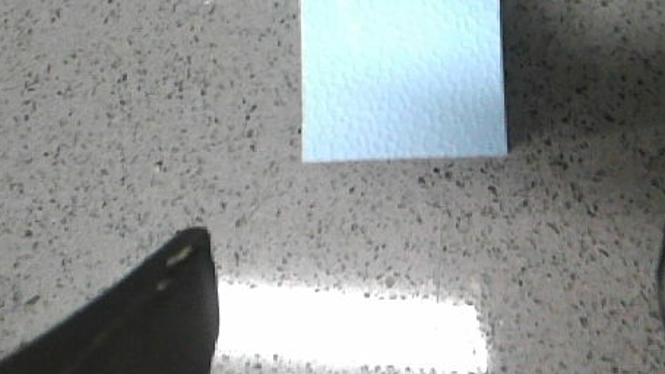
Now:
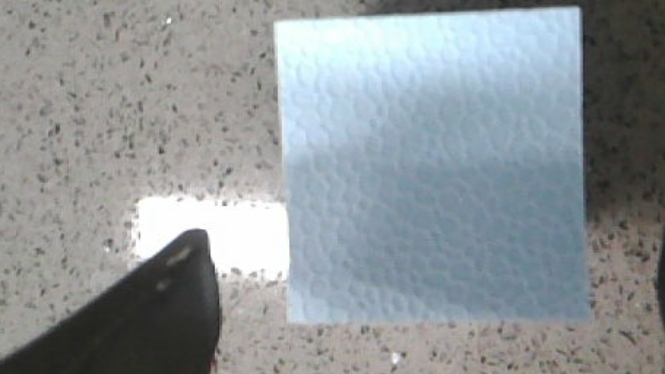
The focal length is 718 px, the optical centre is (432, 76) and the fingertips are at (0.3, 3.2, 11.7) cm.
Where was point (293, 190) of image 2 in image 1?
[308, 71]
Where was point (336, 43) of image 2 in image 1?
out of view
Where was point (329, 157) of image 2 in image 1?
[332, 48]
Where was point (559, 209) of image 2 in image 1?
[484, 79]
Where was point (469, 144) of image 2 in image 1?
[425, 38]
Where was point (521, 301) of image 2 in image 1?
[459, 141]
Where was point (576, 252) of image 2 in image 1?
[495, 106]
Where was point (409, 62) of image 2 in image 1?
out of view
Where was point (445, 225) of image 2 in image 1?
[409, 92]
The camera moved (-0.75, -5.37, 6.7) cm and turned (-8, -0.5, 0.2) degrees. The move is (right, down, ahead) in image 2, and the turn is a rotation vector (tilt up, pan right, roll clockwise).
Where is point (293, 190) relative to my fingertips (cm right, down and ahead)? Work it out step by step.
Same point in image 1: (308, 71)
Lens distortion: small
With the camera's turn undone = (308, 71) rotated by (8, 0.5, -0.2) degrees = (313, -30)
Parallax in y = -30 - 190 = -220 px
Pixels from centre = -30 - 76 = -106 px
Depth = (focal length * move down - pixels from centre * move ahead) / parallax = (718 * (-5.37) - (-106) * 6.7) / (-220) = (-3855.66 - (-710.2)) / (-220) = -3145.46 / (-220) = 14.3 cm
Right of the camera = (x - centre x) * depth / focal length = (293 - 432) * 14.3 / 718 = -2.8 cm
Down from the camera = (y - centre y) * depth / focal length = (190 - 76) * 14.3 / 718 = 2.3 cm
From the fingertips = (right, down, depth) - fingertips = (-2.8, 2.3, 14.3) - (0.3, 3.2, 11.7) = (-3.1, -0.9, 2.6) cm
Would closing now pinch that exact spot? no
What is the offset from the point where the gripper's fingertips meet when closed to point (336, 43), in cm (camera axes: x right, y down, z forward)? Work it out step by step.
Same point in image 1: out of view, so can't triangulate
Depth by eye: about 14.2 cm
Right of the camera = (x - centre x) * depth / focal length = (336 - 432) * 14.2 / 718 = -1.9 cm
Down from the camera = (y - centre y) * depth / focal length = (43 - 76) * 14.2 / 718 = -0.7 cm
From the fingertips = (right, down, depth) - fingertips = (-1.9, -0.7, 14.2) - (0.3, 3.2, 11.7) = (-2.2, -3.9, 2.5) cm
Would closing now pinch that exact spot? no
